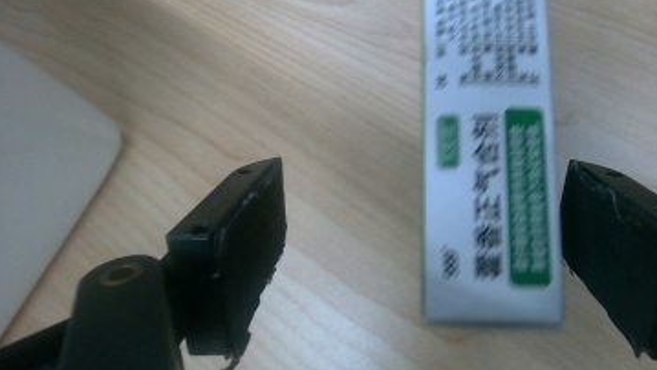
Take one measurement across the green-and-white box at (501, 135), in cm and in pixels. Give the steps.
Real size ≈ 2.6 cm
Endpoints: (425, 136), (553, 135)
Apparent size = √((553 - 425)² + (136 - 135)²) = 128 px
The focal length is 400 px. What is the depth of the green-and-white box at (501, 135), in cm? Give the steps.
Distance from the camera = focal length · real size / apparent size = 400 · 2.6 / 128 = 8.1 cm
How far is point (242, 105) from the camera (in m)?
0.19
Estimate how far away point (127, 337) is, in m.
0.05
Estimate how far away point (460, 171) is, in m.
0.08
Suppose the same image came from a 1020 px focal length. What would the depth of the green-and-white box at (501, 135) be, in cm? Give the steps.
Distance from the camera = focal length · real size / apparent size = 1020 · 2.6 / 128 = 20.7 cm
